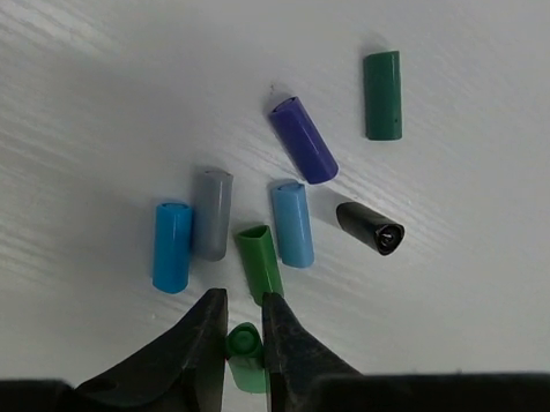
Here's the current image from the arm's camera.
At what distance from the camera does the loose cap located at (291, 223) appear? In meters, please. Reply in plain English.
In camera coordinates, the loose cap located at (291, 223) has a depth of 0.165 meters.
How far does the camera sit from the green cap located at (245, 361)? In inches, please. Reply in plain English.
Seen from the camera, the green cap located at (245, 361) lies at a depth of 5.5 inches.
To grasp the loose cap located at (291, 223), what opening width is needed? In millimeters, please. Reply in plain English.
The loose cap located at (291, 223) is approximately 13 millimeters in width.
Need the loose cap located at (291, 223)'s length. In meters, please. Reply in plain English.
Judging from the image, the loose cap located at (291, 223) is about 0.033 meters long.
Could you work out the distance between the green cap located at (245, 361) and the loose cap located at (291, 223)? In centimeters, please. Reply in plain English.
Measured in 3D, the distance from the green cap located at (245, 361) to the loose cap located at (291, 223) is 5.3 centimeters.
